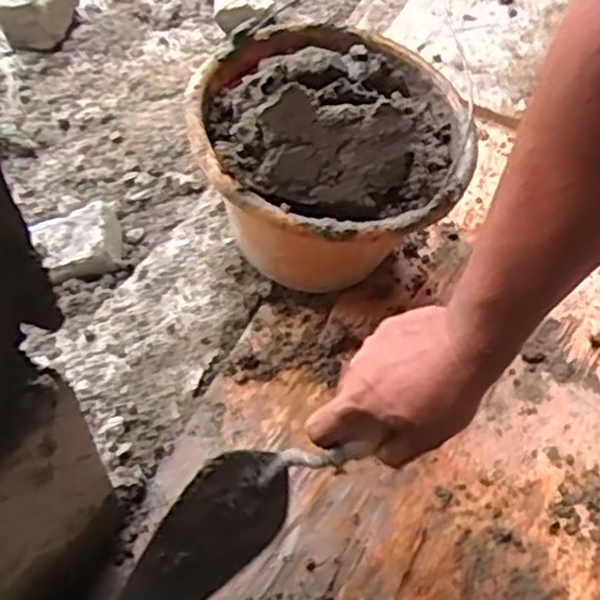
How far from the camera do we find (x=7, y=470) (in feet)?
1.41

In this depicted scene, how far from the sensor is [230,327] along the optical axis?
0.70 metres

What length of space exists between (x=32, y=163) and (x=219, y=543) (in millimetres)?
582

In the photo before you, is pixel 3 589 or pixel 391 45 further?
pixel 391 45

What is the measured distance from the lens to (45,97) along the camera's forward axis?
1.01 meters

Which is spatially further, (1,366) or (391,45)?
(391,45)

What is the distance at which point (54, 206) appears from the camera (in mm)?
884

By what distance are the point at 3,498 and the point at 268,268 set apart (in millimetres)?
333

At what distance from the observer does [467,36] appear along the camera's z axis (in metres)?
0.93

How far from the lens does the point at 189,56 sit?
1048 millimetres

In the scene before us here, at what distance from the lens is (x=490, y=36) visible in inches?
36.62

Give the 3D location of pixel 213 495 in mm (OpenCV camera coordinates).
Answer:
(-58, 132, 523)

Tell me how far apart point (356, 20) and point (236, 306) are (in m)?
0.50

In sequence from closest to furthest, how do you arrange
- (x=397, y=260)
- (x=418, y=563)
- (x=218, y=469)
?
(x=218, y=469), (x=418, y=563), (x=397, y=260)

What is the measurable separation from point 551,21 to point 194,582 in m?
0.80

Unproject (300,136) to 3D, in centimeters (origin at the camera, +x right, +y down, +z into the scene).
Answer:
(0.1, -12.6, 57.6)

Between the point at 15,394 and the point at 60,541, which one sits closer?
the point at 15,394

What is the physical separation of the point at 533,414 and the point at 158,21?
30.91 inches

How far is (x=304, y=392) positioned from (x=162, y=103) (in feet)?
1.64

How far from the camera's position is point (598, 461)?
630 millimetres

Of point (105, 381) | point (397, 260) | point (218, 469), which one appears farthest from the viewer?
point (397, 260)

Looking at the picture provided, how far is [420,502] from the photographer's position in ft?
1.98

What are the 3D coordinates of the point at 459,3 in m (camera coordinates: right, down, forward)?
(0.210, -0.391, 0.965)
